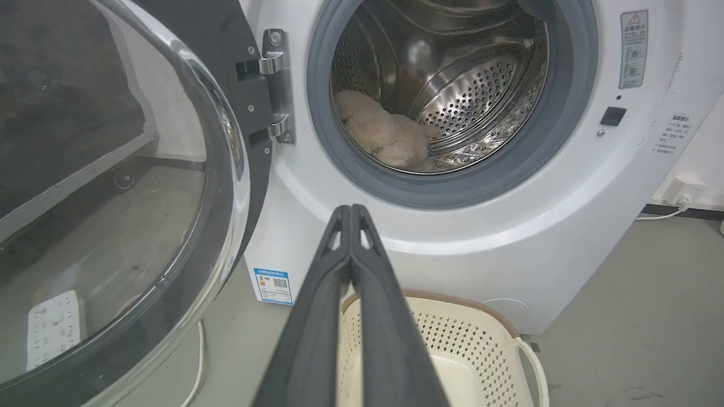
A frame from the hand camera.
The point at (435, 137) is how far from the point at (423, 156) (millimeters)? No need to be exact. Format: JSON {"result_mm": 132}
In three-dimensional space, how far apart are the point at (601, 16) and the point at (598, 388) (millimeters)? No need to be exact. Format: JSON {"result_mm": 644}
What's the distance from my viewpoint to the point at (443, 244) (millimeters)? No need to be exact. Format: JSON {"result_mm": 459}
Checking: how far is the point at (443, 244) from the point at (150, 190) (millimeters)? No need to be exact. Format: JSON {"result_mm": 402}
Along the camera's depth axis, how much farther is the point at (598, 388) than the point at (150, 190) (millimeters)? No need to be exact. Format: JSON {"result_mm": 250}
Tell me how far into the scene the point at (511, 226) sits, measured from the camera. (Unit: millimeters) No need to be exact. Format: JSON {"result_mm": 424}
